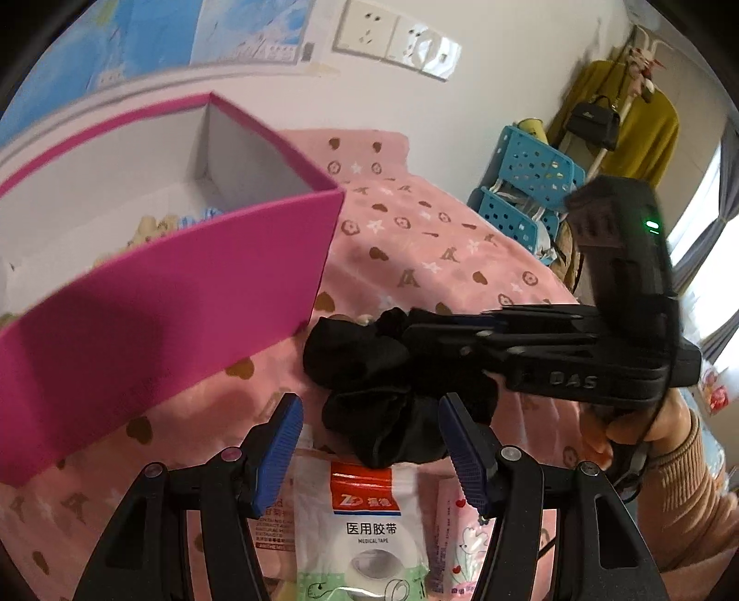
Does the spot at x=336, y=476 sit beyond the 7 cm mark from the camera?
yes

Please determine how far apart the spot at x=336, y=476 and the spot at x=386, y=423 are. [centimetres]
3.5 cm

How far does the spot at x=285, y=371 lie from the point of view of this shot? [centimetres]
15.9 cm

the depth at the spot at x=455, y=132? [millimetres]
466 mm

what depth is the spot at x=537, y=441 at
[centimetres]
16.4 cm

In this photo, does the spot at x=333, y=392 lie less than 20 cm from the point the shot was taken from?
yes

